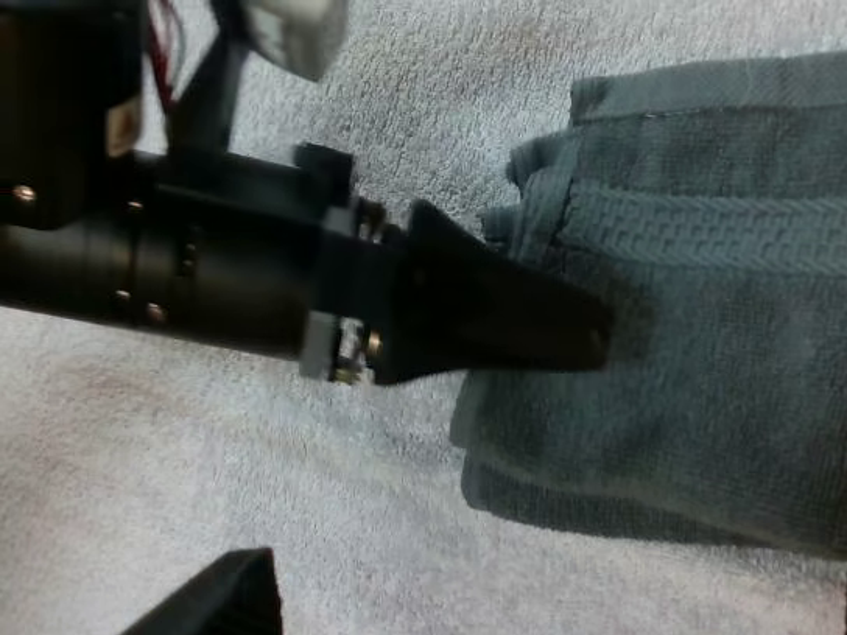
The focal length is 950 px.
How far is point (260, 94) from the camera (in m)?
0.465
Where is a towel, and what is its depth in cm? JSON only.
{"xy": [732, 312], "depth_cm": 31.7}
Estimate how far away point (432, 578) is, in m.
0.390
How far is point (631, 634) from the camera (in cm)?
34.7
